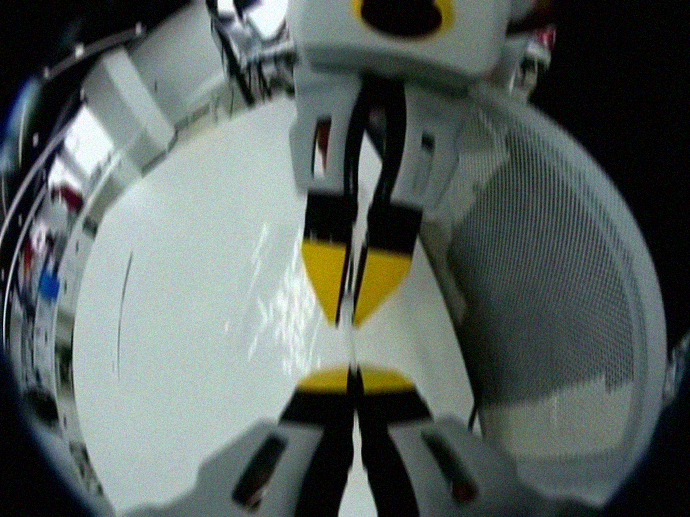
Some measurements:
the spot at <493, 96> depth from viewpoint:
14 centimetres
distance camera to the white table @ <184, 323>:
25 centimetres
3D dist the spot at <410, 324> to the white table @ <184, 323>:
30 centimetres
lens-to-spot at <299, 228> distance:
28 centimetres
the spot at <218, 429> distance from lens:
18 centimetres
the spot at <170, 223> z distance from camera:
36 centimetres
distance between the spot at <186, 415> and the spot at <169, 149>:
407 centimetres
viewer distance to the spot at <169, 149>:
248 centimetres
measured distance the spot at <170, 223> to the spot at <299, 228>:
32 centimetres
